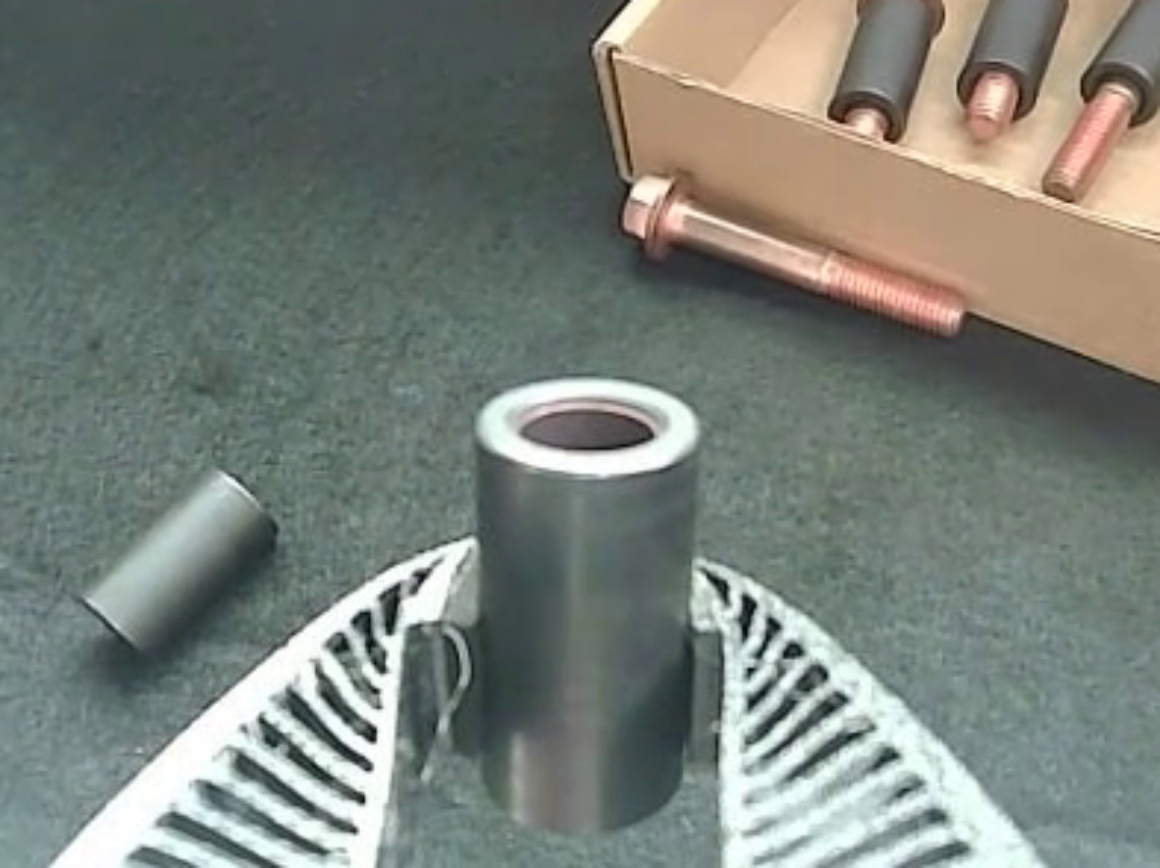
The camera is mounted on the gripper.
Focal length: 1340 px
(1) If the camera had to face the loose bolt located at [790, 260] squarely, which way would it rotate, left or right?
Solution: right
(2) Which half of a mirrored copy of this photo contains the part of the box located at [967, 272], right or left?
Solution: left
